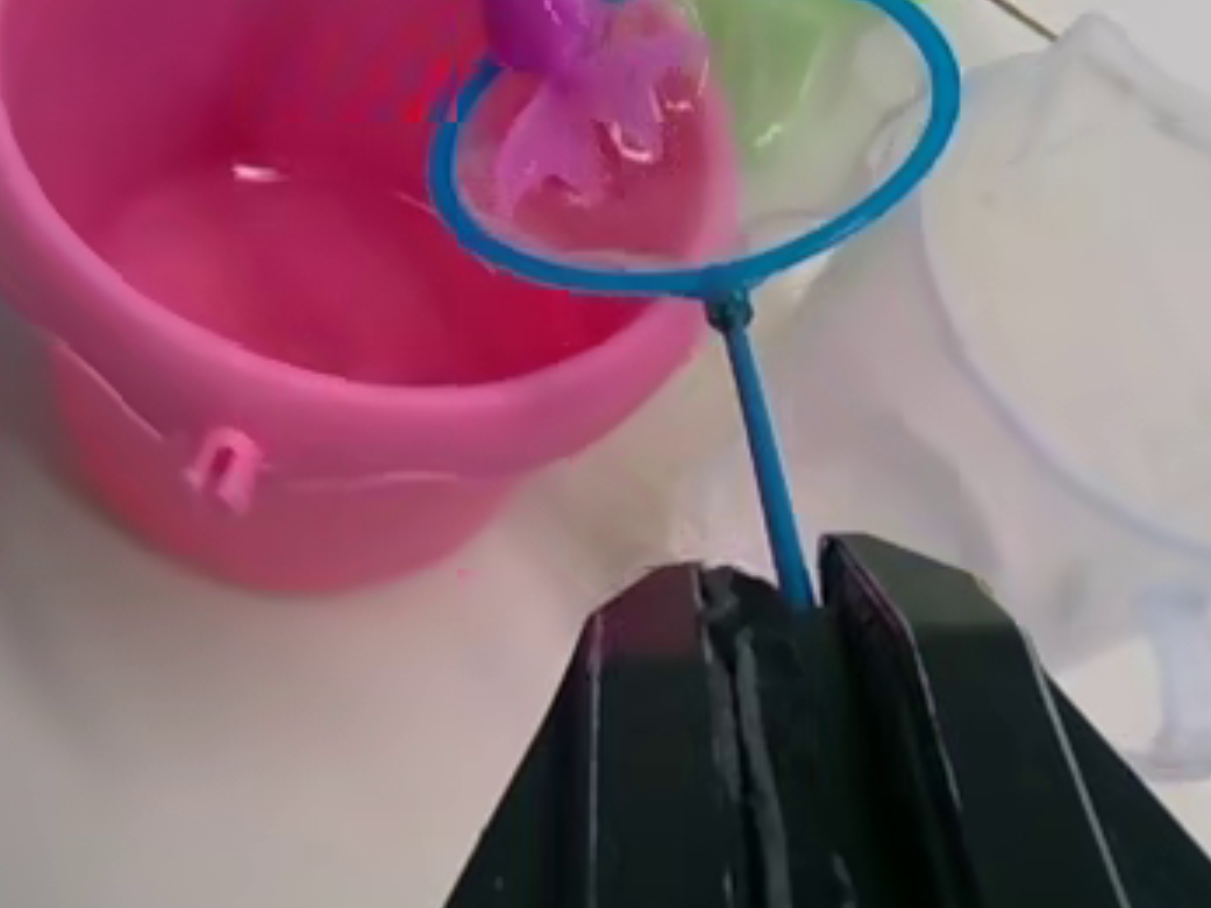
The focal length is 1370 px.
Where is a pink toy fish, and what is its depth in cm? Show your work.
Location: (546, 8)
Opposite edges: (527, 74), (701, 63)
Size in the image = √((701 - 527)² + (74 - 63)²) = 174 px
Physical size ≈ 2.4 cm
Distance = focal length · physical size / size in the image = 1370 · 2.4 / 174 = 18.9 cm
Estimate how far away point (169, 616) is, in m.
0.230
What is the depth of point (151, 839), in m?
0.215
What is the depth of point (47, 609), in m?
0.224
